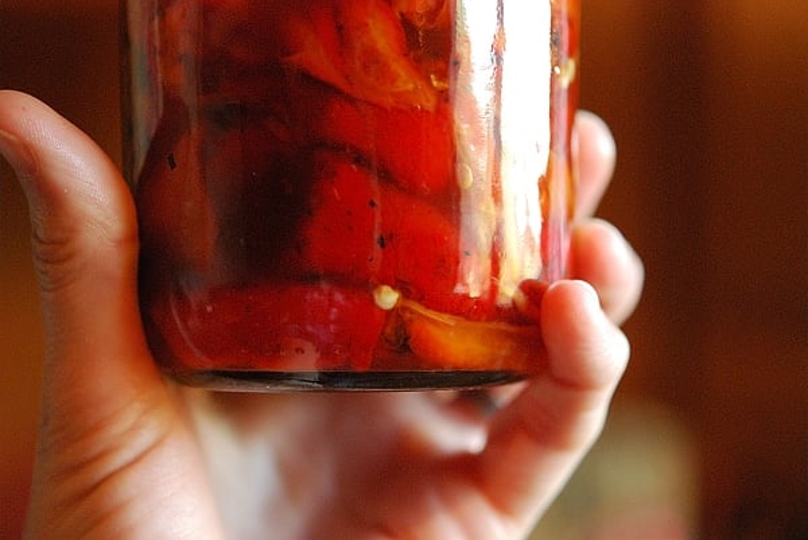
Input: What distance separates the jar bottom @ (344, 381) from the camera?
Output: Depth: 11.3 in.
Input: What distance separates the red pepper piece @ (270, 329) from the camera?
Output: Depth: 11.1 in.
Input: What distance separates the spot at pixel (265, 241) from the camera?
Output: Depth: 11.1 in.
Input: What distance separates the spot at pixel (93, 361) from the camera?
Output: Depth: 12.1 in.
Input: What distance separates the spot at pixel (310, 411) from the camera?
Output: Depth: 15.9 in.
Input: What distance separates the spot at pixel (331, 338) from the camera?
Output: Depth: 11.1 in.
